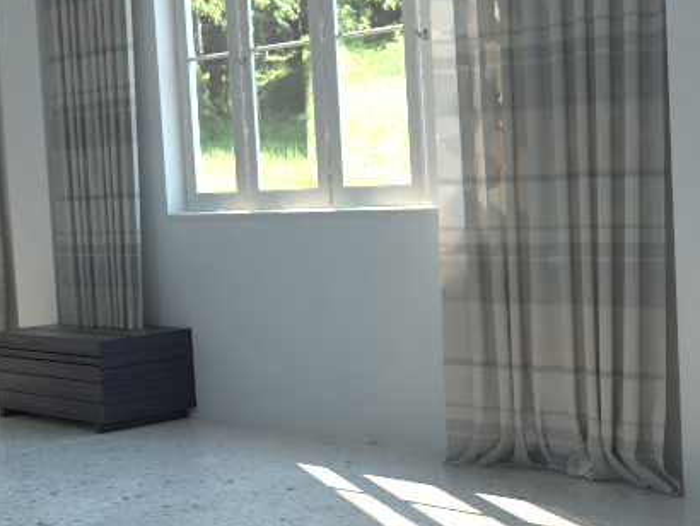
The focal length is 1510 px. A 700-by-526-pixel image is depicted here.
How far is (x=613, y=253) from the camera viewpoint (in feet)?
16.2

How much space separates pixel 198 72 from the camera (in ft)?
22.1

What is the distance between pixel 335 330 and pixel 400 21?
124cm

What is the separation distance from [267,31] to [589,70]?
1.84 m

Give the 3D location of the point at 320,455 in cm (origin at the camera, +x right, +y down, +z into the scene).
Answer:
(-12, 73, 576)

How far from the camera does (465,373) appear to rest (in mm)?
5408

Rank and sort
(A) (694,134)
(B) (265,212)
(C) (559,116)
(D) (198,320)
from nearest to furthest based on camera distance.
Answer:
(A) (694,134)
(C) (559,116)
(B) (265,212)
(D) (198,320)

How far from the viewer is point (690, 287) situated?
15.4ft

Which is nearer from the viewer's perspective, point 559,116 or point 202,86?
point 559,116

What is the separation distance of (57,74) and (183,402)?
5.62 feet

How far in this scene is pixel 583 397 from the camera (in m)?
5.09

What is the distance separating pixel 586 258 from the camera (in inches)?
195

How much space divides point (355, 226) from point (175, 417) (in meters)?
1.43

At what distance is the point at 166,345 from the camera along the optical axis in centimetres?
667

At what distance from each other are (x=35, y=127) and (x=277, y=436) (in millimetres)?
2182

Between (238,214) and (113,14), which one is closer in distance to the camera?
(238,214)

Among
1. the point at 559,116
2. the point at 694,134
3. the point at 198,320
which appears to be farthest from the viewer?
the point at 198,320

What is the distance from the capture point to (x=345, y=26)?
6026 mm

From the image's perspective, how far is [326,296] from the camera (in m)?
6.09

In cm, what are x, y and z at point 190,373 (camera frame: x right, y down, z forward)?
(-72, 50, 677)

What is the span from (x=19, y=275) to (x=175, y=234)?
3.94ft

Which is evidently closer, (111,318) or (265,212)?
(265,212)

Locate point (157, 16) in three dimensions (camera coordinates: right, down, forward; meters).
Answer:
(-0.86, -1.10, 6.78)
